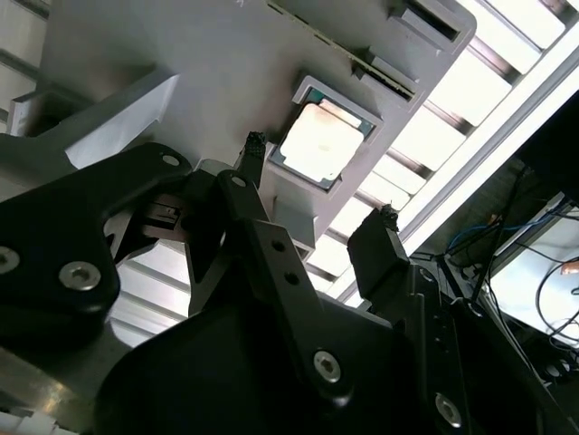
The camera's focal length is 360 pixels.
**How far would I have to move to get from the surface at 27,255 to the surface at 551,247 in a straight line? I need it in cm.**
144.7

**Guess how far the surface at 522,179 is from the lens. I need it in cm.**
119.0

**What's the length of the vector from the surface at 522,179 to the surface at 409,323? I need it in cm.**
134.1

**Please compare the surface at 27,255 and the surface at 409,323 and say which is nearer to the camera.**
surface at 27,255

